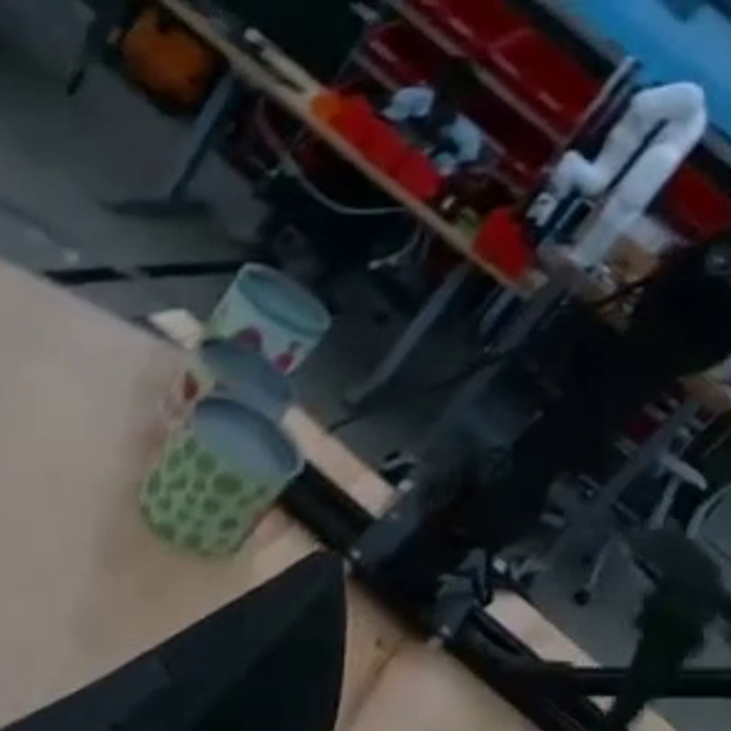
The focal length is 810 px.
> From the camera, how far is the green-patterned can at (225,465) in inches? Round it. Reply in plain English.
Roughly 15 inches.
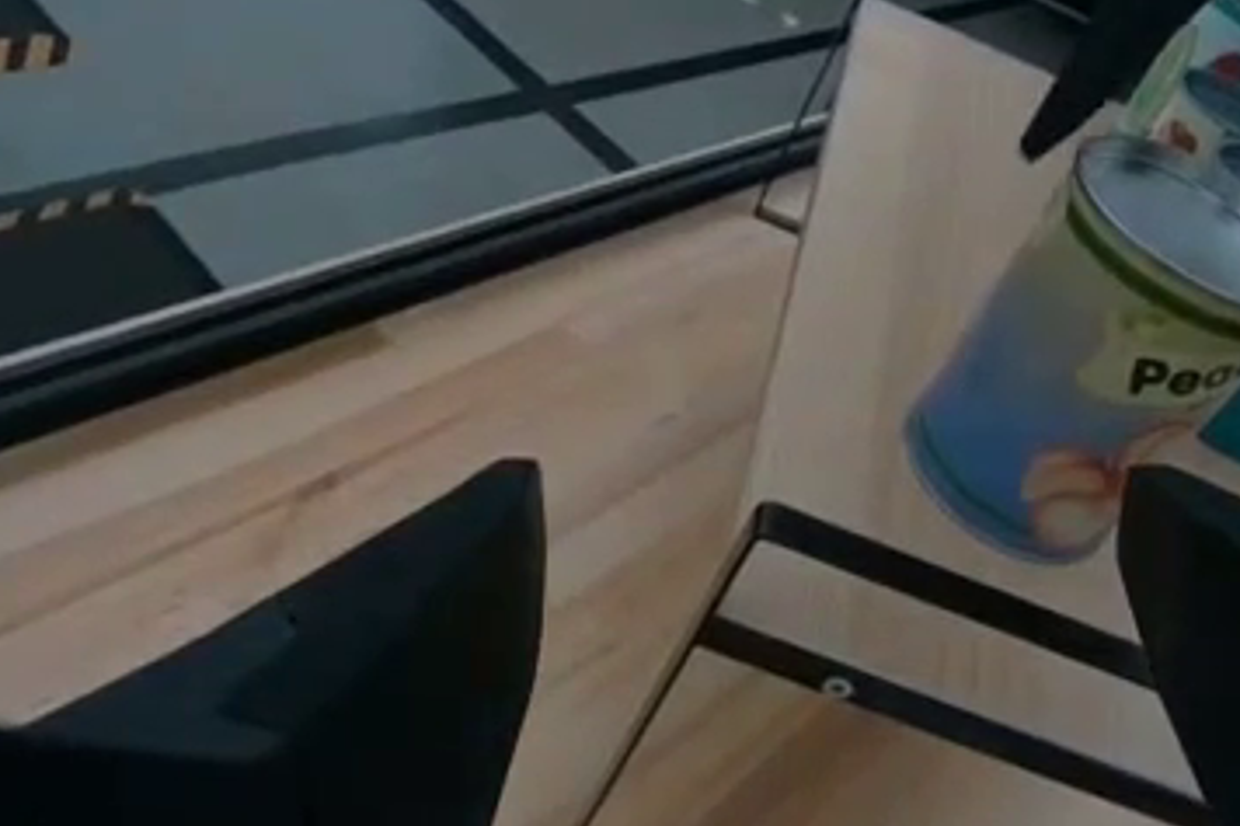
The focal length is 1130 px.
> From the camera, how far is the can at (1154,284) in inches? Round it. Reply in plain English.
Roughly 10 inches.
